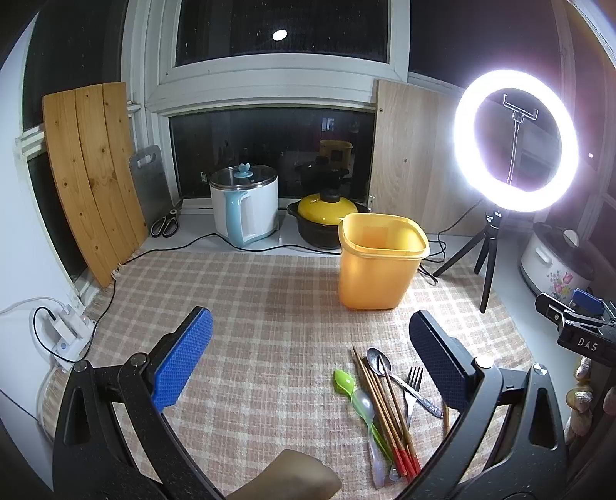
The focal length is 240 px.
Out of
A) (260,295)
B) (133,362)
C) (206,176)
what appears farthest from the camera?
(206,176)

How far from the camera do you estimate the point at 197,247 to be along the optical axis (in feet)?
1.773

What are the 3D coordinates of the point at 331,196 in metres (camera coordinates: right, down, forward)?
(0.052, -0.107, 0.536)

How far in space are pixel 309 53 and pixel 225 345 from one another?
66.7 centimetres

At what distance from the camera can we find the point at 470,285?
0.463 m

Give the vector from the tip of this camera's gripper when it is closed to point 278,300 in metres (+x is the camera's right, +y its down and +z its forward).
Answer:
(-0.056, 0.069, 0.293)

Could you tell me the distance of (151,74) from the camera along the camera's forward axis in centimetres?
42.3

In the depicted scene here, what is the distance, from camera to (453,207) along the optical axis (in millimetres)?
612

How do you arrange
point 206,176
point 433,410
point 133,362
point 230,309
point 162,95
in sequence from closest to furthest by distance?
point 133,362 < point 433,410 < point 230,309 < point 162,95 < point 206,176

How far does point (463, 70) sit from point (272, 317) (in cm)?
84.6

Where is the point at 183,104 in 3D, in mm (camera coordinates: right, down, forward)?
(-338, -377, 495)

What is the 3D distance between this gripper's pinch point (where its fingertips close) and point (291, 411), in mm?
226

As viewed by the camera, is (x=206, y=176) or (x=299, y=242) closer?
(x=299, y=242)

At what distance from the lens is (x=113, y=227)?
42.3 centimetres

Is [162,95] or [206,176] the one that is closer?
[162,95]

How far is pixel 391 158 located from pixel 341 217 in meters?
0.215

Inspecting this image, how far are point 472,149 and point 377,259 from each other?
10.73 inches

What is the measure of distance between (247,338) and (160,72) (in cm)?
71.0

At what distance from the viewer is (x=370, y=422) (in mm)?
239

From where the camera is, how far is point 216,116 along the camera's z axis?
22.76 inches

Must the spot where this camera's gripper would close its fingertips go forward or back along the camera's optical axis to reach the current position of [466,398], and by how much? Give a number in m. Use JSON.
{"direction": "back", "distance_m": 0.080}

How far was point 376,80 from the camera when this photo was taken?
0.476 metres

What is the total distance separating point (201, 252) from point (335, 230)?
12.48 inches

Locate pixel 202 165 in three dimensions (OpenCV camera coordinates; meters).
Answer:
(-0.335, -0.244, 0.667)

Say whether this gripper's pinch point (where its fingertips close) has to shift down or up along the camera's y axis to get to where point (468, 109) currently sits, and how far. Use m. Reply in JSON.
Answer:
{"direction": "up", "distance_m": 0.267}

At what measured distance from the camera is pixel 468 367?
0.189 ft

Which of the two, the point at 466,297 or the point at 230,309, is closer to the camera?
the point at 230,309
